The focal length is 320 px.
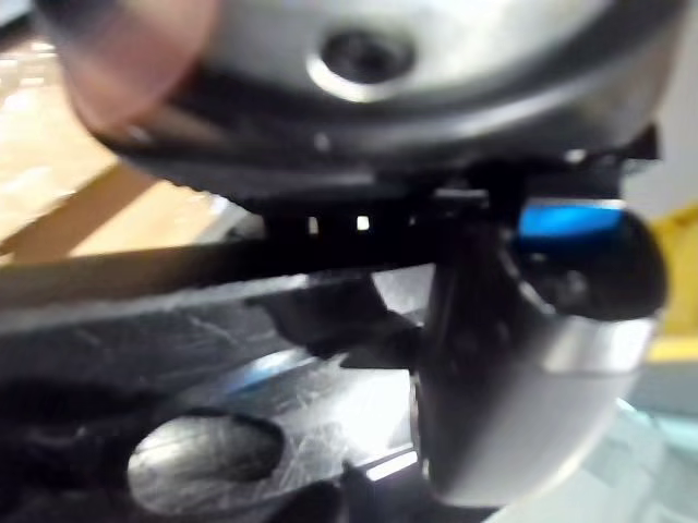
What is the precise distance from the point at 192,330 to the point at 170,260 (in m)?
0.016

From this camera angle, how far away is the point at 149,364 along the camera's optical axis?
0.218 ft

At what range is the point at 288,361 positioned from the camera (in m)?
0.080

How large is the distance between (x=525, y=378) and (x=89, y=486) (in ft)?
0.309

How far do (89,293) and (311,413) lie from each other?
0.053 meters

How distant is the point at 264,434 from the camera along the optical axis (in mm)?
77

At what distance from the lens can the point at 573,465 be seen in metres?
0.053

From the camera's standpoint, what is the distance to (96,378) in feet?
0.212

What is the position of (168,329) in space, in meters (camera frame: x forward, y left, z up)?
(0.065, 0.039, -0.010)

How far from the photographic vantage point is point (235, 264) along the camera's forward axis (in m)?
0.070

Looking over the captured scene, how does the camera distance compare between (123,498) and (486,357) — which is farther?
(123,498)

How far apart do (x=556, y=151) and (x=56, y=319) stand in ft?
0.283

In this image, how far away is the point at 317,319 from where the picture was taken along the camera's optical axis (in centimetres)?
7.9

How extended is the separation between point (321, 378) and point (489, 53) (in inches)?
2.79

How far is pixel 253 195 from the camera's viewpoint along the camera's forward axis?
0.062m

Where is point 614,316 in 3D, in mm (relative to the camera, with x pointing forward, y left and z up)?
(40, -30, -4)

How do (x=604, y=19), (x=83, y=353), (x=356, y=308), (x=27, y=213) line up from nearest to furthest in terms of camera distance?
(x=604, y=19) → (x=83, y=353) → (x=356, y=308) → (x=27, y=213)

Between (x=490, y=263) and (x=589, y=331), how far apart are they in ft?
0.047

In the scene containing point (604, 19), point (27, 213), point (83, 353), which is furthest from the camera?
point (27, 213)

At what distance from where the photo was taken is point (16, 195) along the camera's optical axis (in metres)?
0.297

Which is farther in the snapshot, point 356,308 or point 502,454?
point 356,308

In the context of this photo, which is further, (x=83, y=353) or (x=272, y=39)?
(x=83, y=353)

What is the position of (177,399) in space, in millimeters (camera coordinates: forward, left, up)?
(71, 41, -26)
